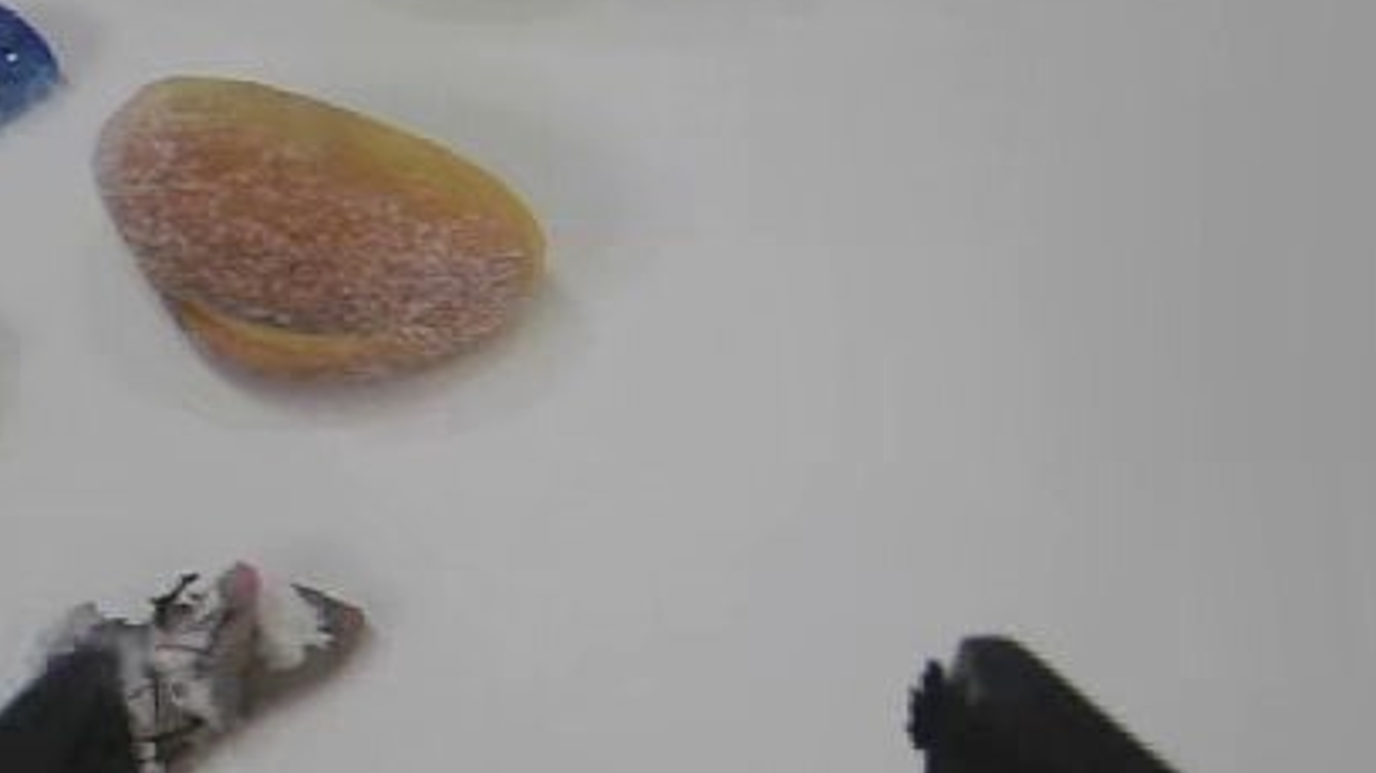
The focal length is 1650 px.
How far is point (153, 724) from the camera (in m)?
0.37
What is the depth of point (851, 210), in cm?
43.7
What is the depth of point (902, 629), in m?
0.37
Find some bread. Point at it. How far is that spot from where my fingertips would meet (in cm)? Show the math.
Where the fingertips would meet: at (524, 692), depth ≈ 12.1 cm
Bread: at (318, 241), depth ≈ 37.5 cm
Ahead = object depth - fingertip depth = 37.5 - 12.1 = 25.4 cm
Right of the fingertips ≈ -4.9 cm
Down from the fingertips ≈ -4.9 cm
Distance = sqrt(ahead^2 + right^2 + down^2) = sqrt(25.4^2 + (-4.9)^2 + (-4.9)^2) = 26.3 cm
